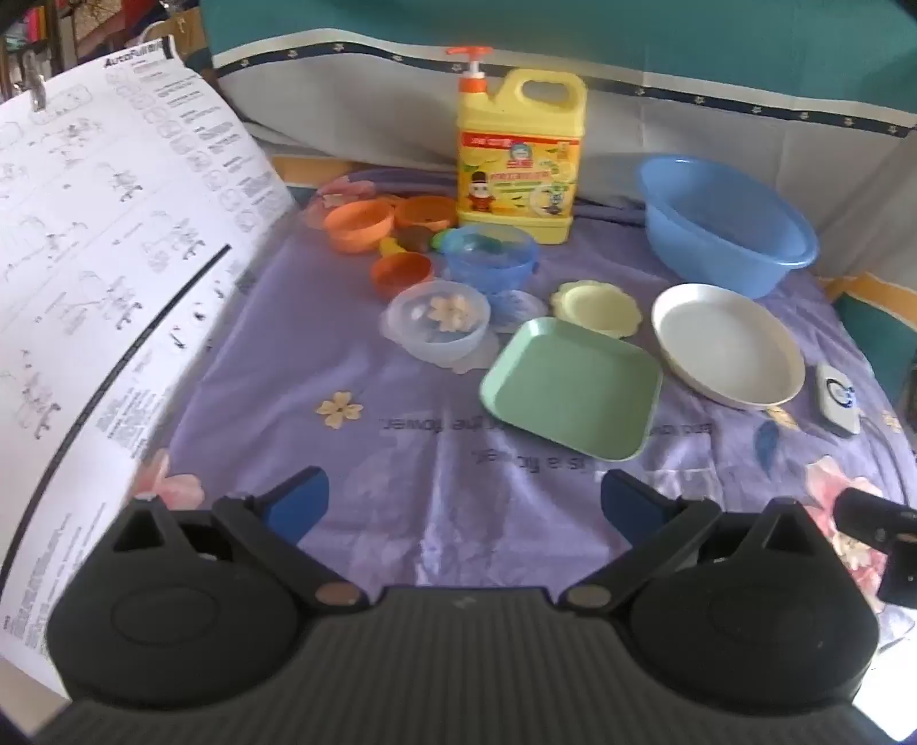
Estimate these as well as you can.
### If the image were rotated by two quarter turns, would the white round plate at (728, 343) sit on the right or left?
Left

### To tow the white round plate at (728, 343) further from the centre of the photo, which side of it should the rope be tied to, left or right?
Right

